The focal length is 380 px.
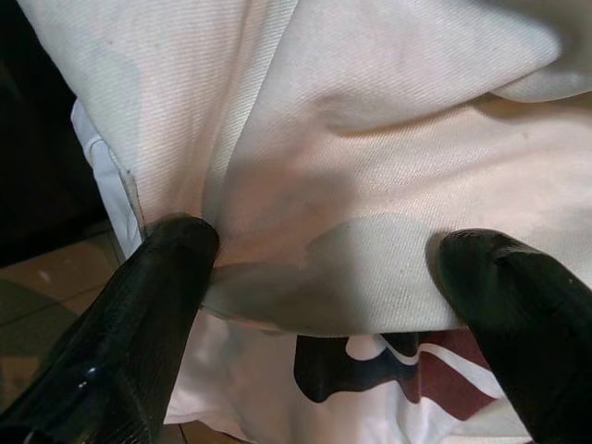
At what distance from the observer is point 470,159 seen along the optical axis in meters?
0.107

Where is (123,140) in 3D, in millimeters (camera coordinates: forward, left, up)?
(82, 37, 17)

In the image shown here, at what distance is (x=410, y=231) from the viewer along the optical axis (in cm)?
10.8

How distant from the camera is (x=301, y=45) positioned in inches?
3.17

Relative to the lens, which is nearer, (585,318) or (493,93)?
(585,318)

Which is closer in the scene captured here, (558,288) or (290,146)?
(558,288)

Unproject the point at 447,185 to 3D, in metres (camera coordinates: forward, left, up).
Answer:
(0.109, -0.045, 0.009)

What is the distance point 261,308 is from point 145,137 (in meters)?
0.058

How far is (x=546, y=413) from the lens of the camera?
0.069 m

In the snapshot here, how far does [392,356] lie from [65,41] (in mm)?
131

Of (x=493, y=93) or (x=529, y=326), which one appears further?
(x=493, y=93)

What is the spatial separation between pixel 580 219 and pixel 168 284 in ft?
0.387

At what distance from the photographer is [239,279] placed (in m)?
0.108

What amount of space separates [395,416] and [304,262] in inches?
2.86

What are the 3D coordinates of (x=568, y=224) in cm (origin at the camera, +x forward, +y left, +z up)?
(11.2, -8.3, -0.2)

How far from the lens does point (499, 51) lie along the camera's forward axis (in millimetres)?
81

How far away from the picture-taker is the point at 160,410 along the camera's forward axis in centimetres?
7.2

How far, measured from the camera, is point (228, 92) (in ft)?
0.288

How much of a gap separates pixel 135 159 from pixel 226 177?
2.4 centimetres

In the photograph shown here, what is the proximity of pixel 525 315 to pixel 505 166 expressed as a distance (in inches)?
2.13

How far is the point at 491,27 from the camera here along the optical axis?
0.079 m
